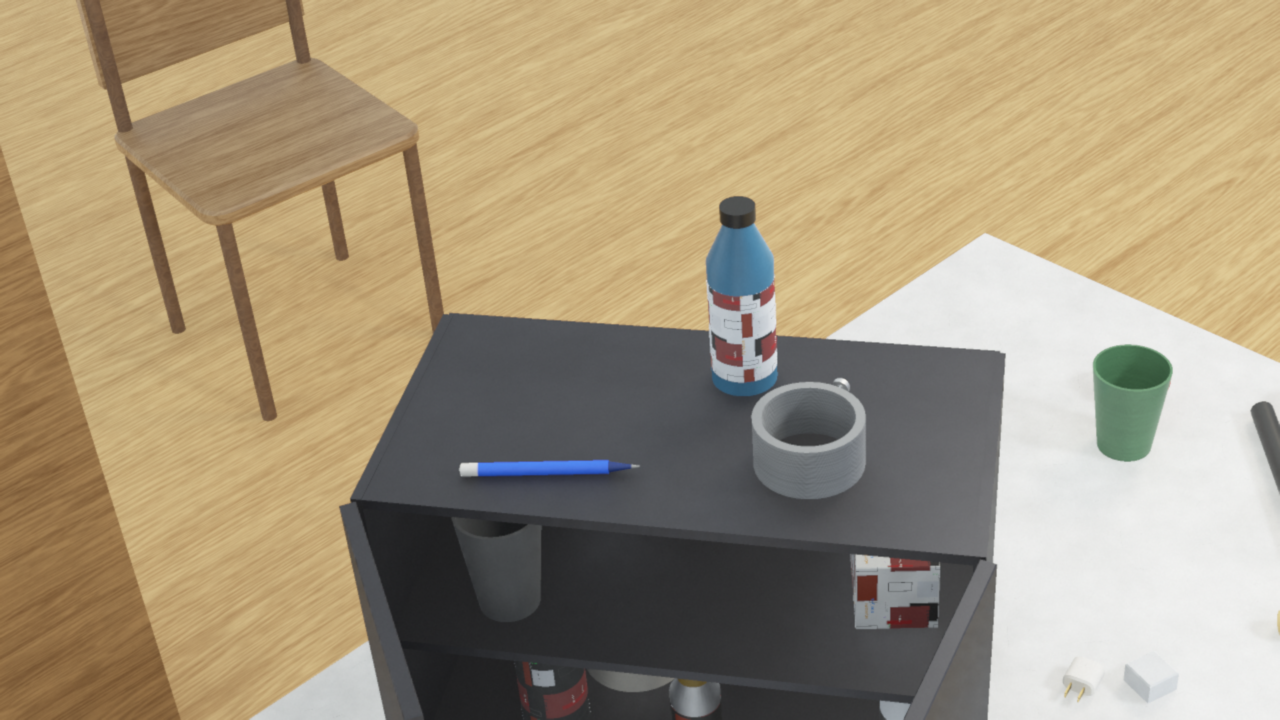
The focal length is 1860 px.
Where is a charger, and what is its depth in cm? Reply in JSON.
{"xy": [1083, 677], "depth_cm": 172.6}
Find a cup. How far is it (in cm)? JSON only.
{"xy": [1129, 399], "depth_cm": 193.3}
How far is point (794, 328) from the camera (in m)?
3.579
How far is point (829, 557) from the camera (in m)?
1.660
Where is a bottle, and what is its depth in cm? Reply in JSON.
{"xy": [741, 303], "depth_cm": 153.7}
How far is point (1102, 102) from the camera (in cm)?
419.5
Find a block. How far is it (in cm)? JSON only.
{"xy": [1151, 677], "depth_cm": 171.5}
